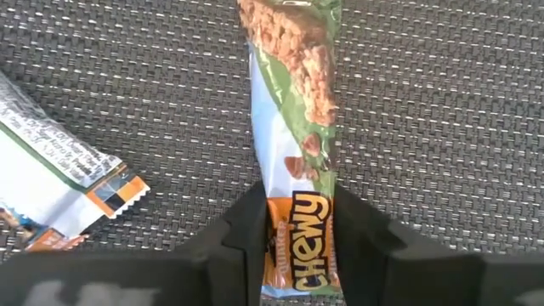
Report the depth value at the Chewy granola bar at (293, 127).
I'd estimate 8.6 centimetres.
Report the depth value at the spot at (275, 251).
I'd estimate 8.7 centimetres.
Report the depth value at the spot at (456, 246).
I'd estimate 11.1 centimetres.
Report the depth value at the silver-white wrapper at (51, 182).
I'd estimate 8.6 centimetres.
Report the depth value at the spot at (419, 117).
I'd estimate 11.4 centimetres.
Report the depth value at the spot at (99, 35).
I'd estimate 10.9 centimetres.
